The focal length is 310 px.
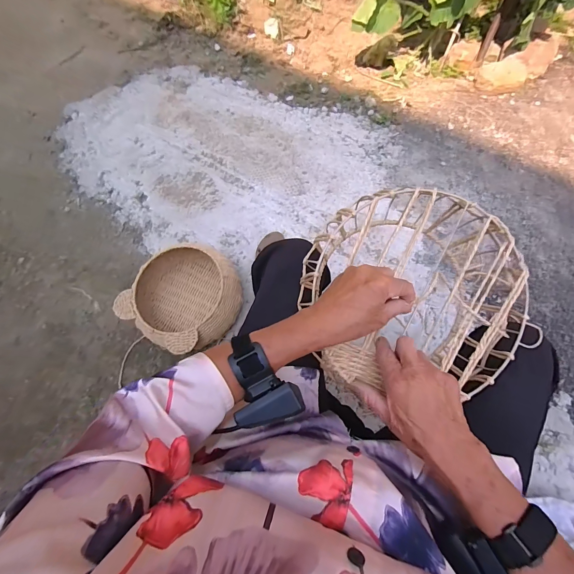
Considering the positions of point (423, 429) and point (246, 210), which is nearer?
point (423, 429)

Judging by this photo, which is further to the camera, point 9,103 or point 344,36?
point 344,36

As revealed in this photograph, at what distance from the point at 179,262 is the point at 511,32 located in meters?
1.792

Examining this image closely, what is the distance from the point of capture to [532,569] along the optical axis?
0.257 metres

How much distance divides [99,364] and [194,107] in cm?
106.4

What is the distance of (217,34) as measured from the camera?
1501 mm

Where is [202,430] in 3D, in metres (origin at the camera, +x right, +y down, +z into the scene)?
(-0.087, 0.147, 0.317)

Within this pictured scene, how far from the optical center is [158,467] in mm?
257

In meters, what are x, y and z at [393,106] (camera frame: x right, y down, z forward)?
(0.453, -0.770, 1.313)

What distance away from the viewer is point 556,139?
4.119 ft

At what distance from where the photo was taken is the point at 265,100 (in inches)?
52.33

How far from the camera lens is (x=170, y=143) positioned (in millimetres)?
1210

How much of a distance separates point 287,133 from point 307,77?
38.0cm

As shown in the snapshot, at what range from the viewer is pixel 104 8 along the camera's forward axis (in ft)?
5.282

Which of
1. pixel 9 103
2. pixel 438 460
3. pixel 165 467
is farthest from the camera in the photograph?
pixel 9 103

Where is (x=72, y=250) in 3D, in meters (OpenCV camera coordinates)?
(-0.716, -0.122, 1.032)

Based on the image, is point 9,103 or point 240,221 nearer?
point 240,221

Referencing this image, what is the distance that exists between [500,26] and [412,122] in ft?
2.232

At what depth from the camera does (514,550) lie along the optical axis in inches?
10.31

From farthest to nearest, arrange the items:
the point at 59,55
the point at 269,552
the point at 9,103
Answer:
1. the point at 59,55
2. the point at 9,103
3. the point at 269,552

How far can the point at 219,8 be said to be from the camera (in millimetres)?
1537

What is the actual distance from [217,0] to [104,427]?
6.393ft

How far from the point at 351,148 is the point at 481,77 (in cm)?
68.6
